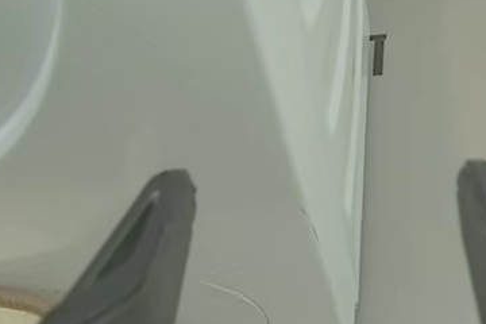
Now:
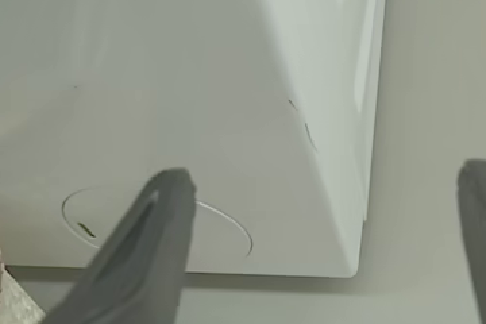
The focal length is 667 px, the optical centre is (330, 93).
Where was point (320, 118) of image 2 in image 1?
[322, 220]
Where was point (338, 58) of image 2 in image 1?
[333, 176]
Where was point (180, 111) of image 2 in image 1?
[222, 216]
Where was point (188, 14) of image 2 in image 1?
[236, 149]
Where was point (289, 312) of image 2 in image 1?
out of view
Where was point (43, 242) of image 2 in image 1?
out of view
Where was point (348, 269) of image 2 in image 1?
out of view
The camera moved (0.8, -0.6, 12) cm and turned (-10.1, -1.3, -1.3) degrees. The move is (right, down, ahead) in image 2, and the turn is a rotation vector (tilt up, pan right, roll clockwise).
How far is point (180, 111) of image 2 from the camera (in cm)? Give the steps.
In image 1: (222, 216)
Lens distortion: small
Without the rotation = (222, 216) rotated by (10.1, 1.3, 1.3) degrees = (238, 95)
Parallax in x = 238 - 180 = 58 px
Pixels from centre = 238 - 330 = -92 px
Depth = (focal length × move right - pixels from centre × move ahead) / parallax = (667 × 0.8 - (-92) × 12) / 58 = (533.6 - (-1104)) / 58 = 1637.6 / 58 = 28.2 cm
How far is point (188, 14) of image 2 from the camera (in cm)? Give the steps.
In image 1: (236, 149)
Lens distortion: small
Without the rotation = (236, 149) rotated by (10.1, 1.3, 1.3) degrees = (251, 29)
Parallax in x = 251 - 188 = 63 px
Pixels from centre = 251 - 330 = -79 px
Depth = (focal length × move right - pixels from centre × move ahead) / parallax = (667 × 0.8 - (-79) × 12) / 63 = (533.6 - (-948)) / 63 = 1481.6 / 63 = 23.5 cm
